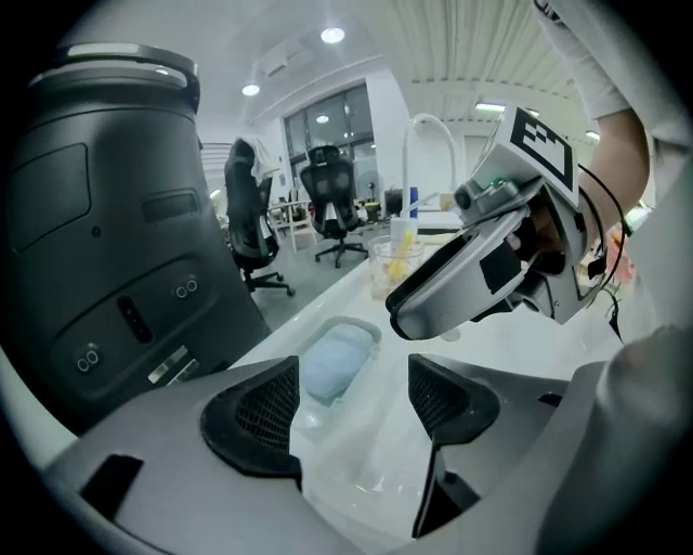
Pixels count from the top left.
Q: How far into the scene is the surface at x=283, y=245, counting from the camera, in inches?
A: 115.6
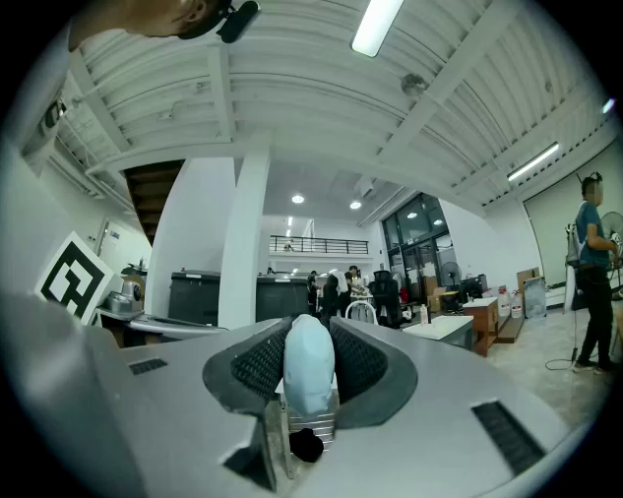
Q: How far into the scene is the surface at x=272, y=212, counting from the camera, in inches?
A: 278.2
